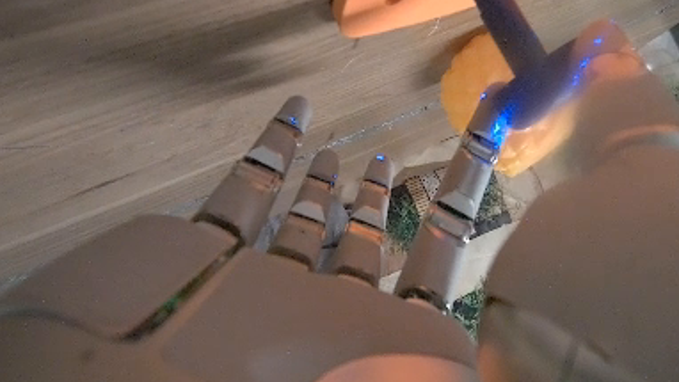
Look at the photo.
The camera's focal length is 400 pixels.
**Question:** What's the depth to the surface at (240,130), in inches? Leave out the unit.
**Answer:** 10.6

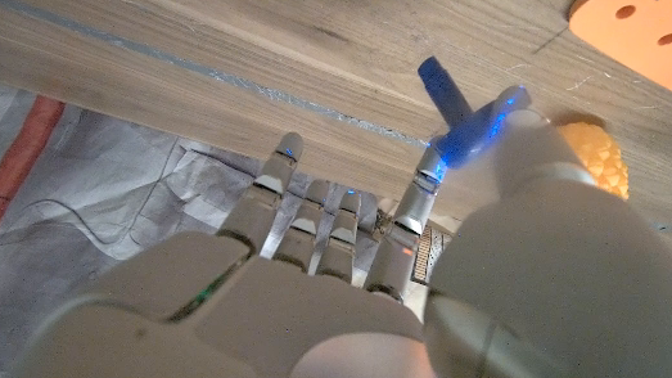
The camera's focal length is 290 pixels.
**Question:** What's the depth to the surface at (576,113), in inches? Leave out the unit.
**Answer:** 10.9

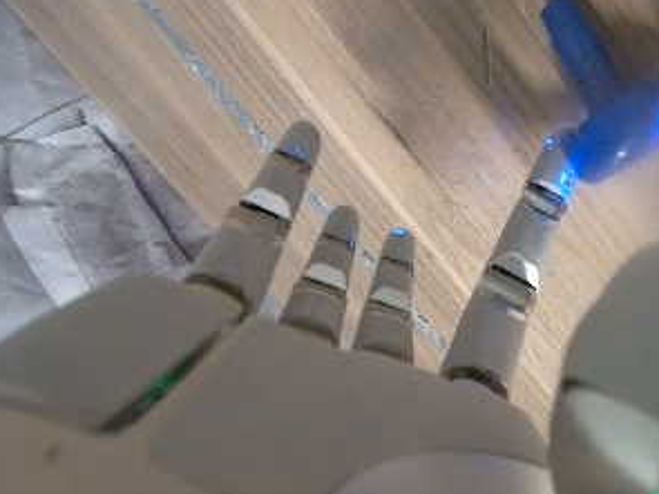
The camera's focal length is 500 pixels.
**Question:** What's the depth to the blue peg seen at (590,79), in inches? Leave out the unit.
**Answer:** 5.3

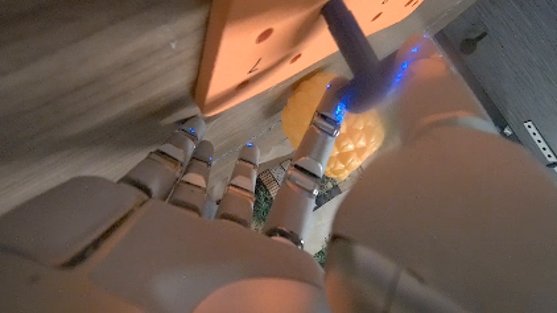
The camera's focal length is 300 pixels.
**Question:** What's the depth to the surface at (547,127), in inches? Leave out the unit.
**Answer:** 70.0

